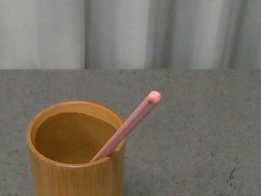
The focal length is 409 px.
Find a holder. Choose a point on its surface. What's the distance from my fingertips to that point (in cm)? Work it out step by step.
Where the fingertips would meet: pixel (121, 147), depth ≈ 10.0 cm
Holder: pixel (77, 182), depth ≈ 31.7 cm
Ahead = object depth - fingertip depth = 31.7 - 10.0 = 21.7 cm
Right of the fingertips ≈ -1.7 cm
Down from the fingertips ≈ 7.5 cm
Total distance = √(ahead² + right² + down²) = √(21.7² + (-1.7)² + 7.5²) = 23.0 cm
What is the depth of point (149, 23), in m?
0.64
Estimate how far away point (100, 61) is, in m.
0.70
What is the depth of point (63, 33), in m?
0.63
